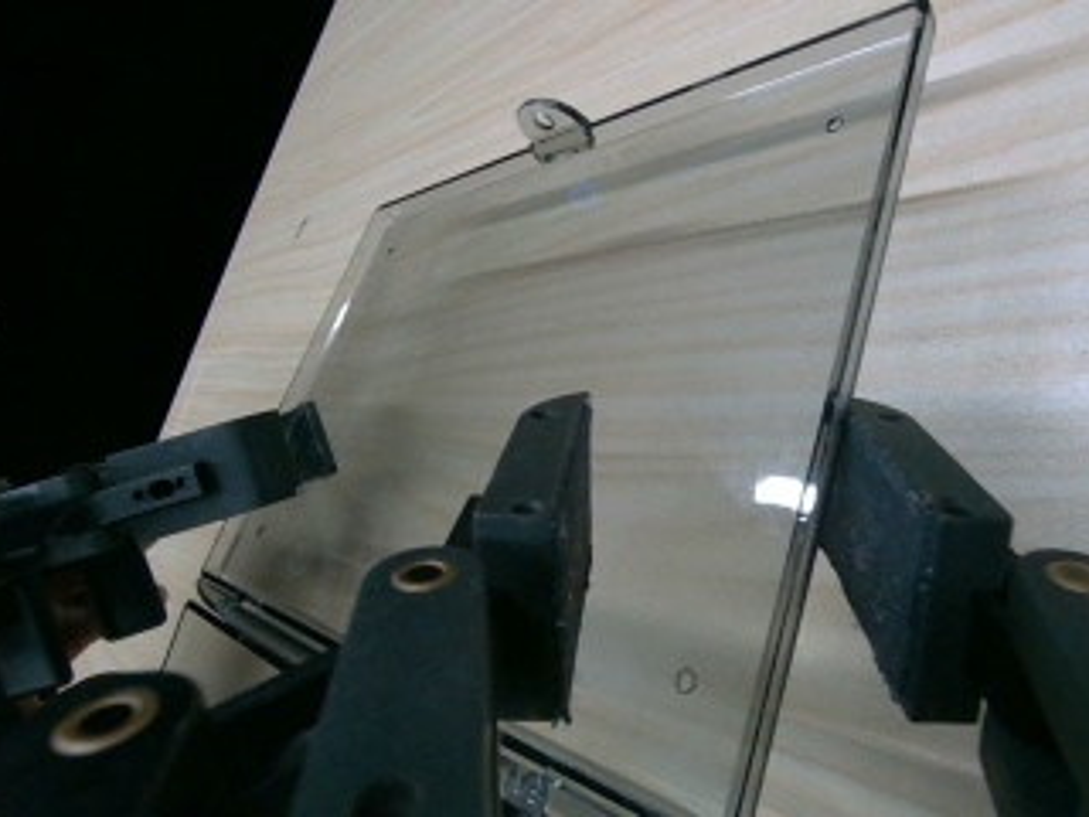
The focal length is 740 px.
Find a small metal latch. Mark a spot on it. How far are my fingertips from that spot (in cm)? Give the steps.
Where the fingertips would meet: at (703, 451), depth ≈ 11.2 cm
Small metal latch: at (553, 124), depth ≈ 23.1 cm
Ahead = object depth - fingertip depth = 23.1 - 11.2 = 11.9 cm
Right of the fingertips ≈ -3.8 cm
Down from the fingertips ≈ -9.5 cm
Distance = √(ahead² + right² + down²) = √(11.9² + (-3.8)² + (-9.5)²) = 15.7 cm
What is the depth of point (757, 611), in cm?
13.6
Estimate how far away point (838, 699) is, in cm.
12.1
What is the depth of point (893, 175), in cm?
14.8
